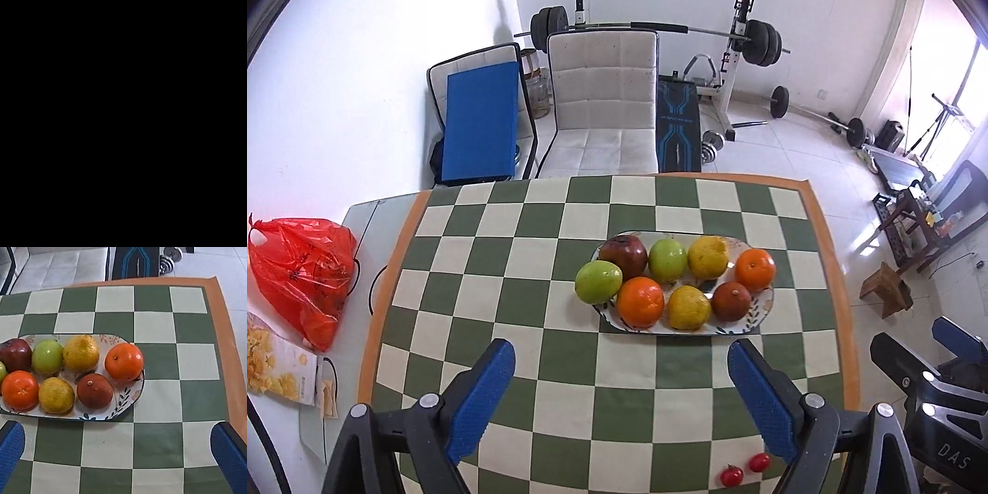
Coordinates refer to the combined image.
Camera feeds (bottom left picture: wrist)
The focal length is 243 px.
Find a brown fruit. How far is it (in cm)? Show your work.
Pixel: (95, 389)
Edge pixels: (93, 372), (96, 410)
Size in the image = sqrt((96 - 93)^2 + (410 - 372)^2) = 38 px
True size: about 5.6 cm
Depth = focal length * true size / size in the image = 243 * 5.6 / 38 = 35.8 cm
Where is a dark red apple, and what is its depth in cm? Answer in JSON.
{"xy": [15, 353], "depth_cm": 37.3}
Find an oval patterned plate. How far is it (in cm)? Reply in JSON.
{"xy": [132, 398], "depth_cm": 36.8}
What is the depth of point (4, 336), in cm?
47.1
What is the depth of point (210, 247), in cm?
170.3
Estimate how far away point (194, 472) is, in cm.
32.6
